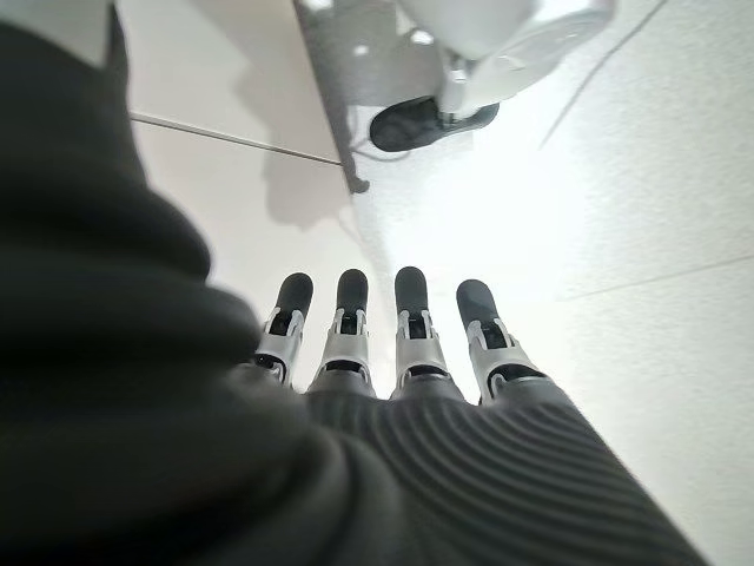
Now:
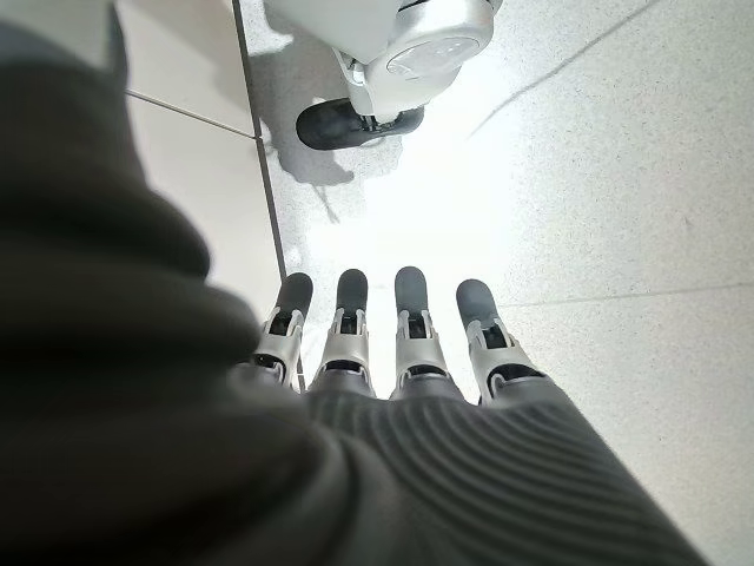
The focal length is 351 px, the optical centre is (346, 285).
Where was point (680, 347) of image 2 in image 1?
out of view
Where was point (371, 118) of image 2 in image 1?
[450, 116]
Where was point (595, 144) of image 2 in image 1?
[695, 98]
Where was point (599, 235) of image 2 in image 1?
[715, 193]
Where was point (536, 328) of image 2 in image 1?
[658, 305]
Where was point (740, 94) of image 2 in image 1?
out of view
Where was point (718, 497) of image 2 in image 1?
out of view
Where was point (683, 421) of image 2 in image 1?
out of view
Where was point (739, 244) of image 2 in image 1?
out of view
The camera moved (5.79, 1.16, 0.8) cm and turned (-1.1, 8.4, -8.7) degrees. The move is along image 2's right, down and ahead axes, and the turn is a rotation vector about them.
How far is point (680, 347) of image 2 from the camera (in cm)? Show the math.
In image 1: out of view, so can't triangulate
Depth by eye ~ 49.7 cm
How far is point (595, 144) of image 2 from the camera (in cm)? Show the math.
In image 1: (695, 98)
Lens distortion: too large to triangulate
Depth by eye ~ 44.7 cm
